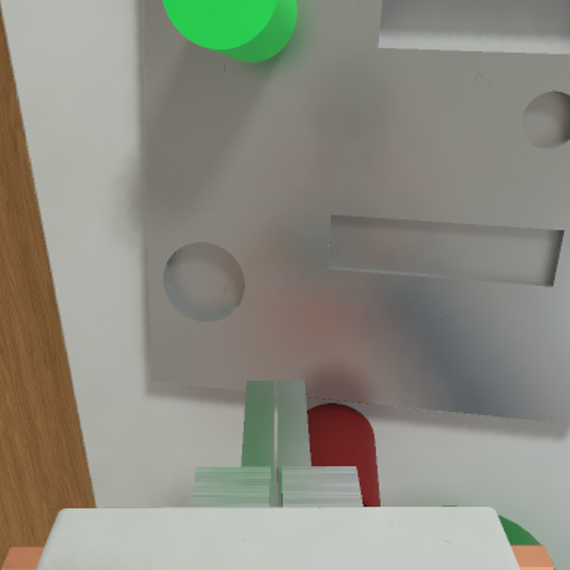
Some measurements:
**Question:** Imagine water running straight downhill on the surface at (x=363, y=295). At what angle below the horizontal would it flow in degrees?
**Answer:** 0 deg

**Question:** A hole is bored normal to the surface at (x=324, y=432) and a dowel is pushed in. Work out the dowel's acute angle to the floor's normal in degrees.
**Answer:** 90 deg

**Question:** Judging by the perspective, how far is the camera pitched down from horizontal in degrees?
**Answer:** 71 deg

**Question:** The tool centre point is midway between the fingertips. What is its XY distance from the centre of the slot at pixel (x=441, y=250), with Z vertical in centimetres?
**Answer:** 7 cm

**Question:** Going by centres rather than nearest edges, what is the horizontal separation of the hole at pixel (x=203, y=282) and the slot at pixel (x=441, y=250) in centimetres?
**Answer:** 11 cm

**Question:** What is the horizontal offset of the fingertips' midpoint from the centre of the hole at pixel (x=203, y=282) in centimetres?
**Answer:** 5 cm

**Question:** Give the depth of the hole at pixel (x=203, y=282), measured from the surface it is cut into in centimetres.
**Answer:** 1 cm

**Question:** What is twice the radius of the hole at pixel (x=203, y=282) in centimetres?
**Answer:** 4 cm

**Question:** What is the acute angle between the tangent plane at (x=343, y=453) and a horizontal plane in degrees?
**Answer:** 90 deg

